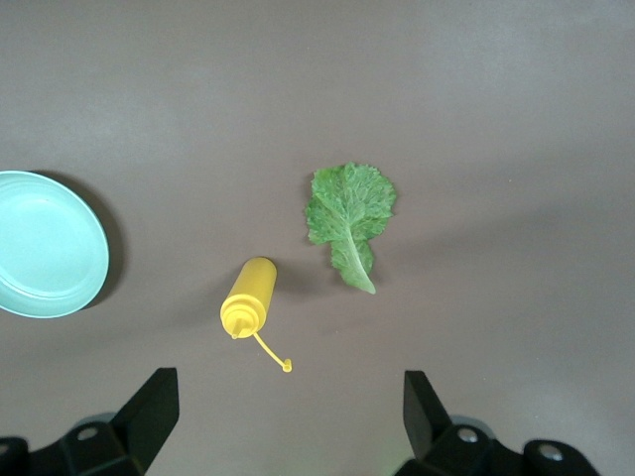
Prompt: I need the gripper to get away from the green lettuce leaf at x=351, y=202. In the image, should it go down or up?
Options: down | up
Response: down

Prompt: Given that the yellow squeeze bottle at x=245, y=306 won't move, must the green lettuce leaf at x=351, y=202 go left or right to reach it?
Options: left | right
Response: left

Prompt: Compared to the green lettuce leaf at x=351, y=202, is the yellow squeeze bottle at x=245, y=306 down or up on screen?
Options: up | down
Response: down

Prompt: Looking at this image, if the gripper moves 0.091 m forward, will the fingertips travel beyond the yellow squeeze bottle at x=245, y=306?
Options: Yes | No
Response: No

